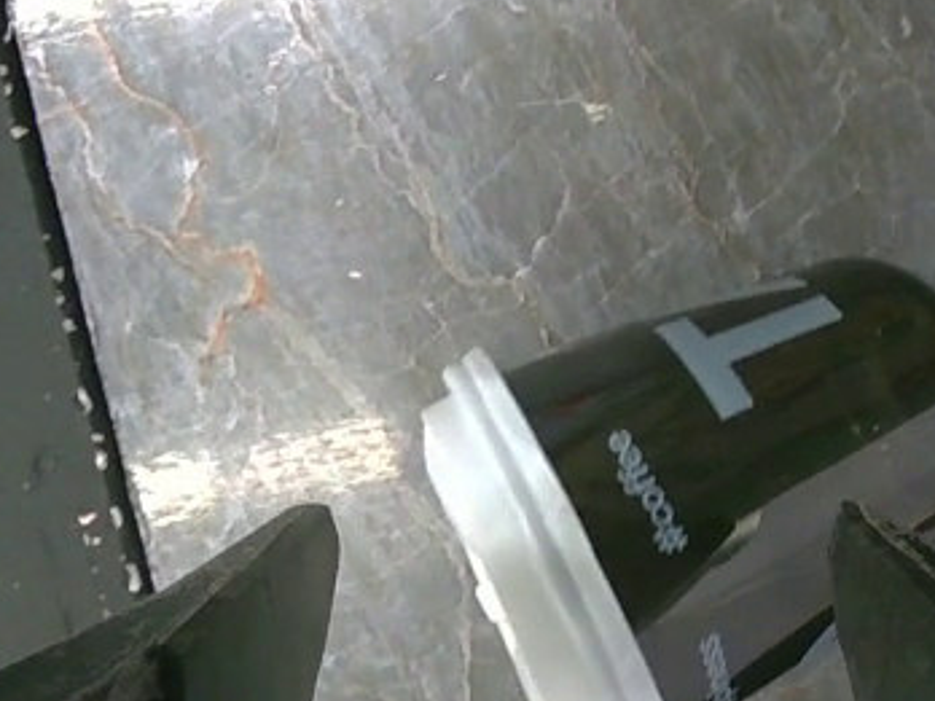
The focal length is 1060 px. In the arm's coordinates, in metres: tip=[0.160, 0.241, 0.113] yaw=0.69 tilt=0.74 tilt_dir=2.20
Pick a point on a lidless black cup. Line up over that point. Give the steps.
Lidless black cup: at (705, 439)
Where the gripper would land: (579, 515)
Error right in the image ≈ 0.022 m
Error up in the image ≈ 0.009 m
Image right, in the arm's axes = (cos(yaw), sin(yaw)) = (cos(0.69), sin(0.69)) = (0.771, 0.637)
Image up, in the arm's axes = (-sin(yaw), cos(yaw)) = (-0.637, 0.771)
Move = error right × image right + error up × image up = 0.022 × (0.771, 0.637) + 0.009 × (-0.637, 0.771) = (0.011, 0.021) m
Goal = tip + move = (0.160, 0.241) + (0.011, 0.021) = (0.171, 0.262) m
Distance to move = √(0.011² + 0.021²) = 0.024 m
Lined up already (within 0.02 m)? 0.024 ≥ 0.02, so no
